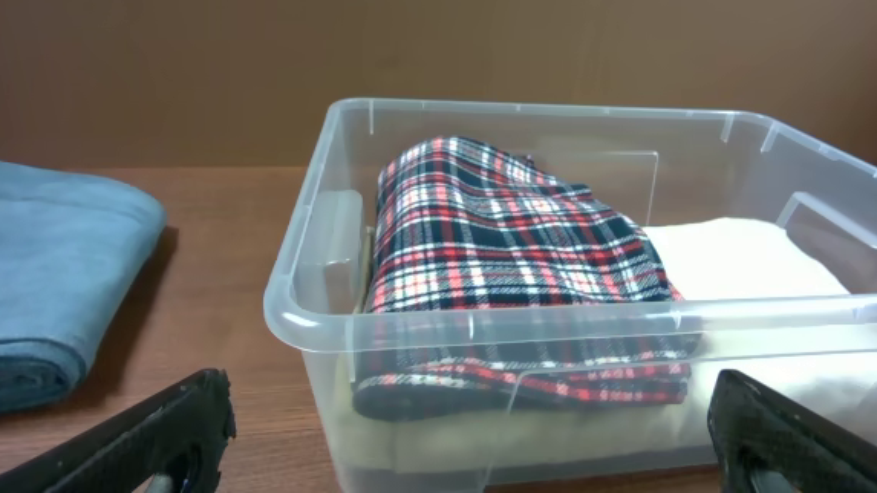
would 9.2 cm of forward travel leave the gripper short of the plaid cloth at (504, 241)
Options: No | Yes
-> Yes
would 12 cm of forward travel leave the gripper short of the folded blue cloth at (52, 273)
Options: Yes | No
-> Yes
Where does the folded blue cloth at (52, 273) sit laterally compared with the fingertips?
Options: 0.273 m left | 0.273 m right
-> 0.273 m left
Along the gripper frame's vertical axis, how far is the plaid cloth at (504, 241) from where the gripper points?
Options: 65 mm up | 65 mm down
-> 65 mm down
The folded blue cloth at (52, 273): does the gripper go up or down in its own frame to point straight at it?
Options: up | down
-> down
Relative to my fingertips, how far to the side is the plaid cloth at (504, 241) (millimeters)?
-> 17 mm right.
